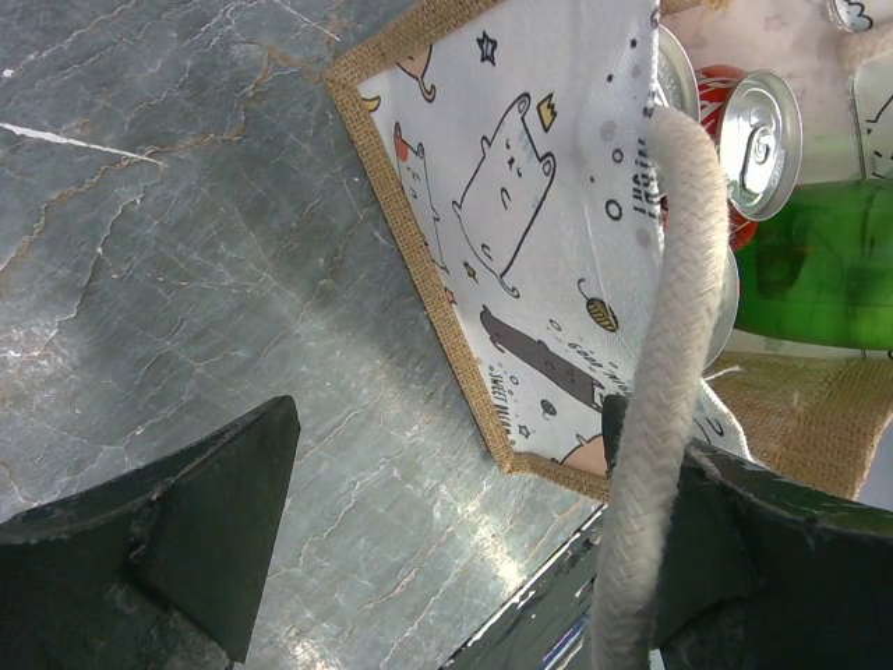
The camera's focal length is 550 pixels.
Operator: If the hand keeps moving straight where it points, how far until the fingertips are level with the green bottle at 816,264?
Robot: roughly 0.082 m
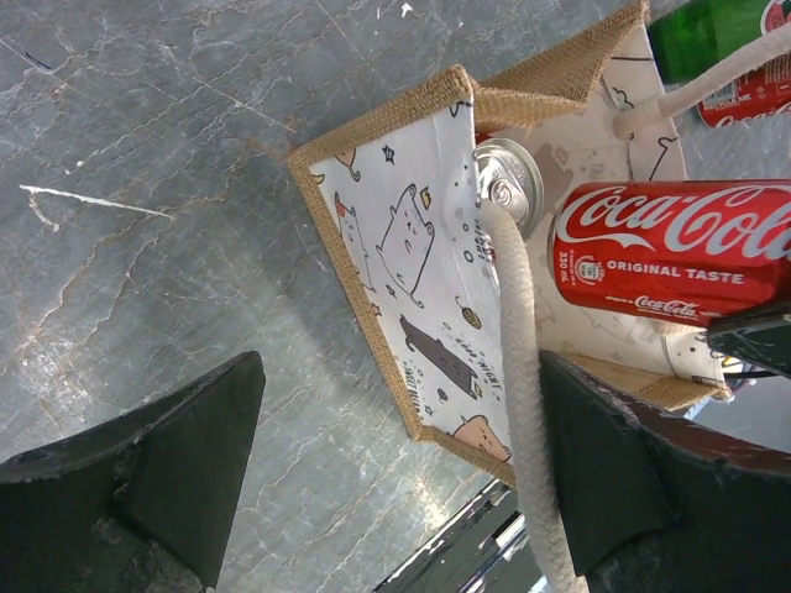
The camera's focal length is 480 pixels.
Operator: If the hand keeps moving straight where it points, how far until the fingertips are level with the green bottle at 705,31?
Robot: roughly 0.330 m
